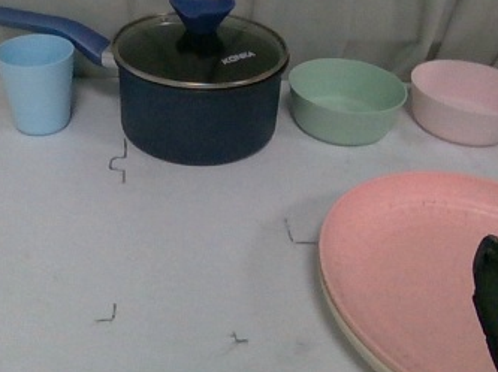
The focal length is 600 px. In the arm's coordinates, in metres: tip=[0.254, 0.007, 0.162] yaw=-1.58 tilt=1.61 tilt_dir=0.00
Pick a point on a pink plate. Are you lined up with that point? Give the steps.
Pink plate: pixel (401, 236)
Where the gripper would land if it went straight down: below the image
Offset right in the image ~ 0.186 m
Offset up in the image ~ 0.291 m
Image right, in the arm's axes = (cos(yaw), sin(yaw)) = (cos(-1.58), sin(-1.58)) = (-0.009, -1.000)
Image up, in the arm's axes = (-sin(yaw), cos(yaw)) = (1.000, -0.009)
Move = offset right * image right + offset up * image up = 0.186 * (-0.009, -1.000) + 0.291 * (1.000, -0.009) = (0.289, -0.189) m
New position = tip + move = (0.254, 0.007) + (0.289, -0.189) = (0.543, -0.182) m
Length of the move = sqrt(0.289**2 + (-0.189)**2) = 0.345 m
Lined up (within 0.02 m)? 0.345 >= 0.02, so no
